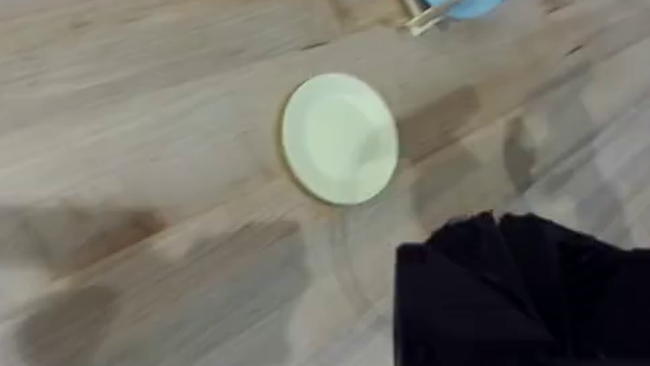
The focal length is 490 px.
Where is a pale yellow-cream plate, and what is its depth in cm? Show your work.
Pixel: (341, 143)
Endpoints: (339, 73), (339, 203)
Apparent size = 203 - 73 = 130 px
Physical size ≈ 11.6 cm
Distance = focal length * physical size / apparent size = 490 * 11.6 / 130 = 43.7 cm
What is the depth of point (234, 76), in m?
0.386
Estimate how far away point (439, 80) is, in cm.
51.5
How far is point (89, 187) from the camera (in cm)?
31.9
